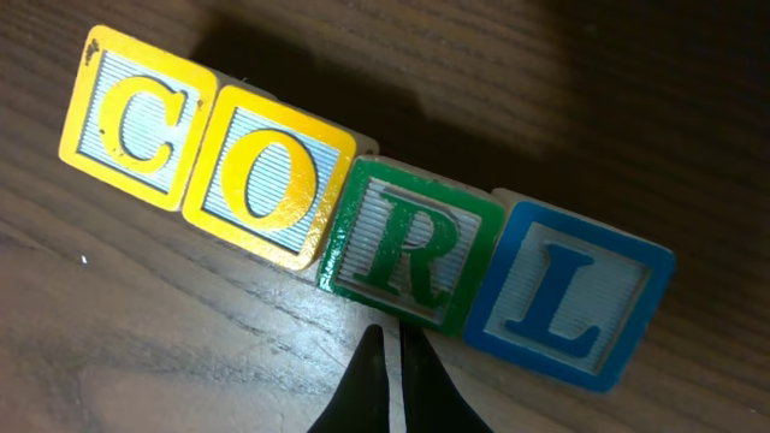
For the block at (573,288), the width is three centimetres.
